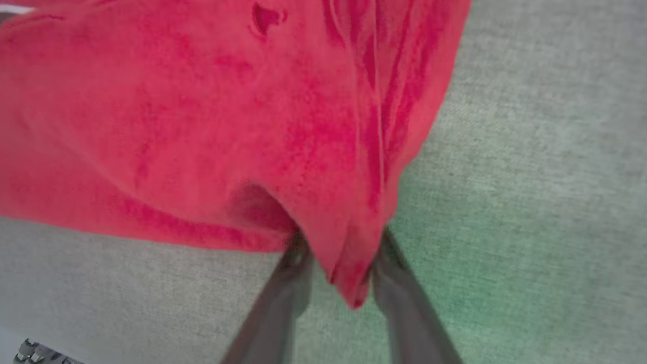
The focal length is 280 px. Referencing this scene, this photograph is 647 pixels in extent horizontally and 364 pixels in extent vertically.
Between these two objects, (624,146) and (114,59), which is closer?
(624,146)

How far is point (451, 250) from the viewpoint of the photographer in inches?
3.65

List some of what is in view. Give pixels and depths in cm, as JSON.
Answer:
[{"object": "garment", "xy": [171, 119], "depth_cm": 9.7}]

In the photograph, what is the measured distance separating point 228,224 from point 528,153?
0.329 ft

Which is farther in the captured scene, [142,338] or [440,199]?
[142,338]

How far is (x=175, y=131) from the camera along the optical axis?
3.81 inches

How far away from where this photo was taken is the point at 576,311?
87mm

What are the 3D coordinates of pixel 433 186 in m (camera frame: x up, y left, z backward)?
(-0.001, -0.036, -0.090)

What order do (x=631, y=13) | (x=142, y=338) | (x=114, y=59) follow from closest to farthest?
(x=631, y=13)
(x=114, y=59)
(x=142, y=338)

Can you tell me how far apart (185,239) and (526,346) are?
0.129 meters

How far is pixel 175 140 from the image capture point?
9.7 centimetres

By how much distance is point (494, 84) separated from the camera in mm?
81

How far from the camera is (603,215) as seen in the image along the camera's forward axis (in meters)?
0.080

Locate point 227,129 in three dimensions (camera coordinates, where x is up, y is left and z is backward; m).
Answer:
(0.017, 0.031, -0.092)

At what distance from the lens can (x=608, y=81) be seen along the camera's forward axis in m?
0.075

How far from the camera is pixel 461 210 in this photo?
8.9 cm

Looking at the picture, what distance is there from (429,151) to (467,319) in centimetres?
6.1

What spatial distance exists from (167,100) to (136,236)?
56 mm
